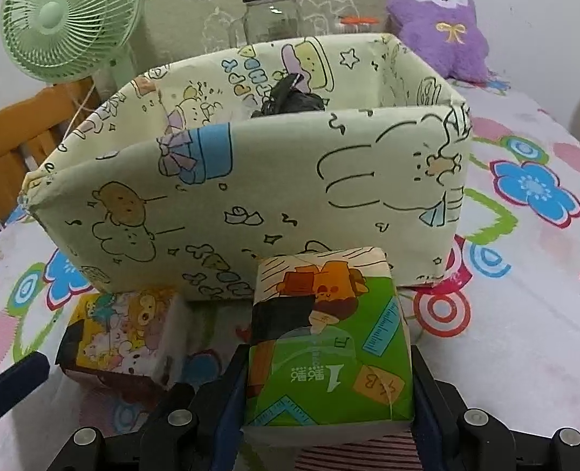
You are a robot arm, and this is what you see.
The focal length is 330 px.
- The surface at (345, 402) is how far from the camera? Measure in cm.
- Approx. 8.4 centimetres.
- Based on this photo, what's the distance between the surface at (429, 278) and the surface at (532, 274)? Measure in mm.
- Approx. 70 millimetres.
